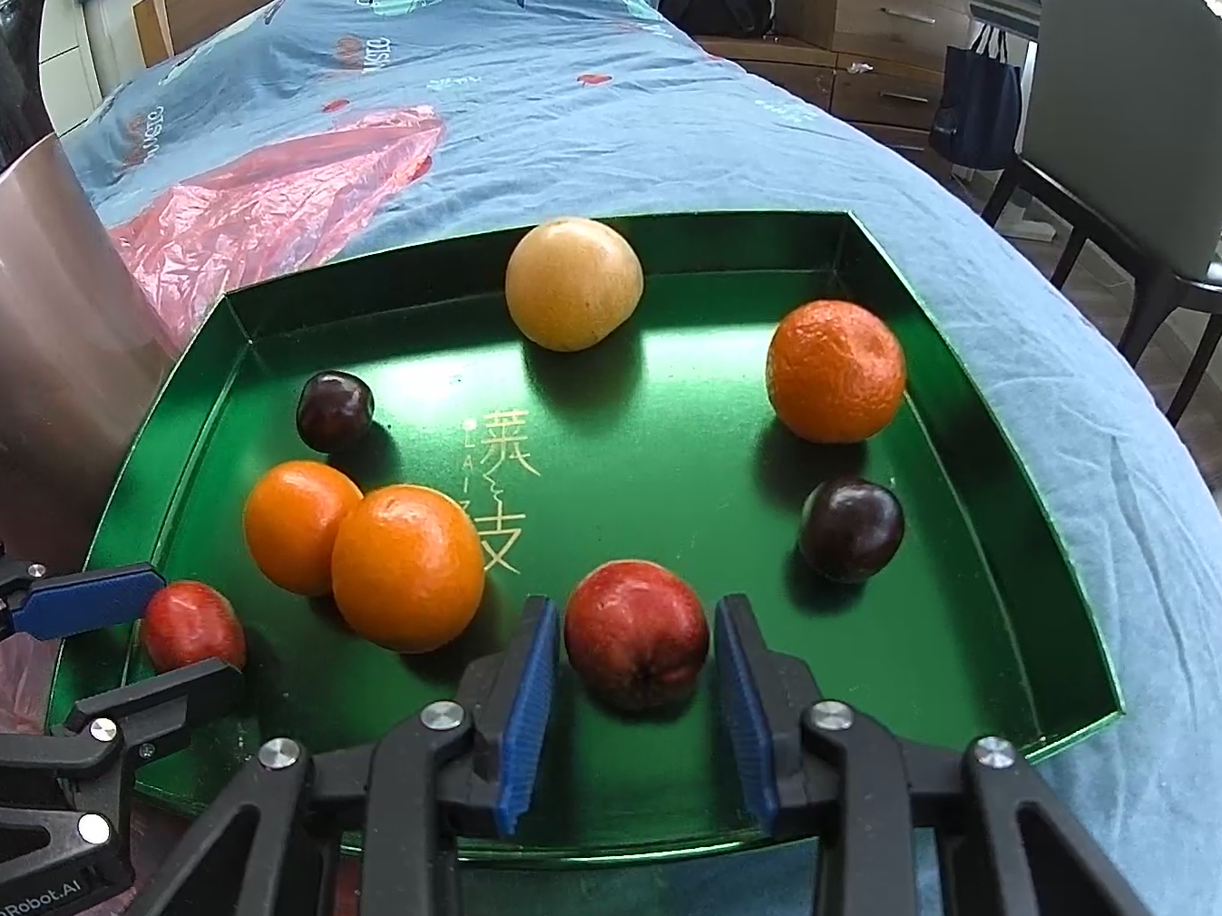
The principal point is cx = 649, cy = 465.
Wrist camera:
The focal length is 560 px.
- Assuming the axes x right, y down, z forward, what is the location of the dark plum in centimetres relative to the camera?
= (-10.0, -1.8, 16.7)
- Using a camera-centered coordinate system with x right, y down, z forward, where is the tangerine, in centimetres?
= (5.7, -2.7, 14.9)
